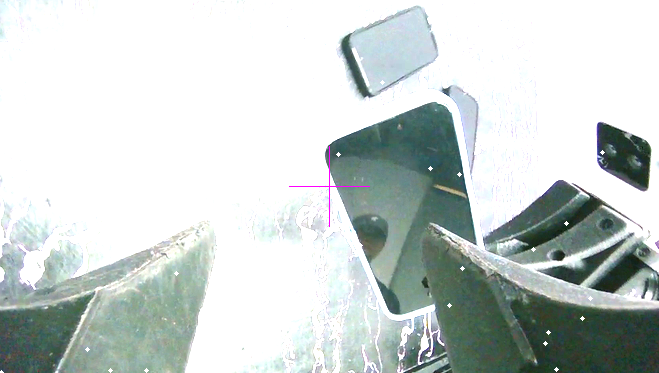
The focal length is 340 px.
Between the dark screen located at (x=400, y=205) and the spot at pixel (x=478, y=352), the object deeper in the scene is the dark screen located at (x=400, y=205).
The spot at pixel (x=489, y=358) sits 0.089 m from the camera.
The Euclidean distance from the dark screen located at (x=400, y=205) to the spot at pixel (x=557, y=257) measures 0.109 m.
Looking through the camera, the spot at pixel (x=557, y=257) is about 0.215 m away.
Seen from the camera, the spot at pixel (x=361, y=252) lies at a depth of 0.210 m.
